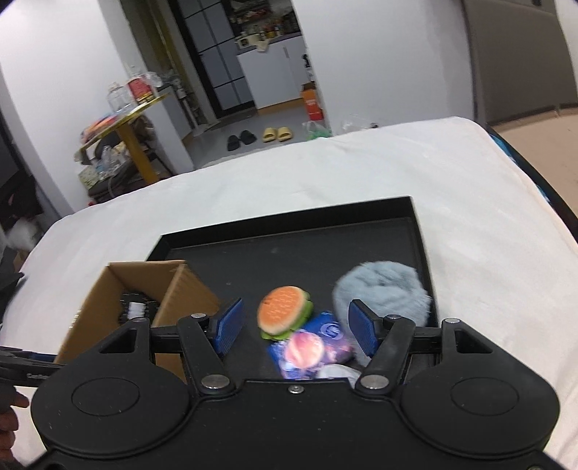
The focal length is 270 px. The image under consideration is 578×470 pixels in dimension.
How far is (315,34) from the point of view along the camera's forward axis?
3.657 ft

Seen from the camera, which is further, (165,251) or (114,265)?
(165,251)

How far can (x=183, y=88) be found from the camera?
2723mm

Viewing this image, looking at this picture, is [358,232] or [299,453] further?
[358,232]

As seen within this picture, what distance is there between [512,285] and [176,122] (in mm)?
3204

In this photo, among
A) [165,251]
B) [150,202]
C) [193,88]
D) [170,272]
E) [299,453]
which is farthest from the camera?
[193,88]

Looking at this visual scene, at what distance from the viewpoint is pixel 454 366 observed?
55mm

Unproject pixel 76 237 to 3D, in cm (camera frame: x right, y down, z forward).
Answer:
(-77.6, 0.4, 76.0)

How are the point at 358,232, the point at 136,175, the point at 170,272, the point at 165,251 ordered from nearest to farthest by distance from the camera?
1. the point at 170,272
2. the point at 358,232
3. the point at 165,251
4. the point at 136,175

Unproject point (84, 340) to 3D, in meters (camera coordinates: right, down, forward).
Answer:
(-0.256, 0.130, 0.247)

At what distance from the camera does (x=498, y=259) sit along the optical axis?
0.239 meters

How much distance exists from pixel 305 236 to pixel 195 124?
3167 millimetres

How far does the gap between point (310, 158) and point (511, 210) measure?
421 mm

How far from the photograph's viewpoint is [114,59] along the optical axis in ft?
4.005

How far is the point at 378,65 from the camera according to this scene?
1180mm

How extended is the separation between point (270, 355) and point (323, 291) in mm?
96

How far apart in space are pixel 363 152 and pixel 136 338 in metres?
0.539

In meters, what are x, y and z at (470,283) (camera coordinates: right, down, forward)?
(0.194, 0.051, 0.239)

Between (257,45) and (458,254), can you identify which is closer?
(458,254)

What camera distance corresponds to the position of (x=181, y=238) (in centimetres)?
44.3

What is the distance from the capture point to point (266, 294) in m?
0.323

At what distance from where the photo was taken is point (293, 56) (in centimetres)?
216.2

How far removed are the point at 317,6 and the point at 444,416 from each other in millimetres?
1532
